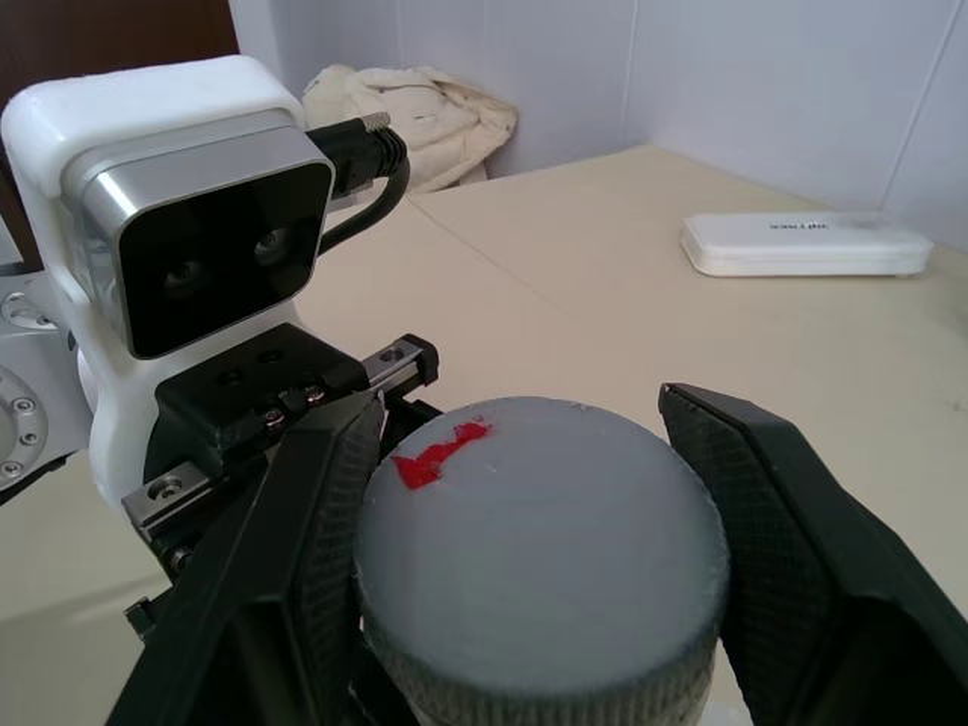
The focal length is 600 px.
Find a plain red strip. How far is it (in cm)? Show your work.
Pixel: (421, 469)
Endpoints: (400, 475), (488, 432)
Apparent size = √((488 - 400)² + (475 - 432)²) = 98 px
True size ≈ 1.5 cm
Depth = focal length · true size / apparent size = 600 · 1.5 / 98 = 9.2 cm
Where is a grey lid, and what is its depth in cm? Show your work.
Pixel: (555, 567)
Endpoints: (357, 563), (724, 547)
Apparent size = √((724 - 357)² + (563 - 547)²) = 367 px
True size ≈ 4.5 cm
Depth = focal length · true size / apparent size = 600 · 4.5 / 367 = 7.4 cm
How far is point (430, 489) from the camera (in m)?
0.082
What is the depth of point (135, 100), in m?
0.095
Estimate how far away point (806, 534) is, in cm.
6.2
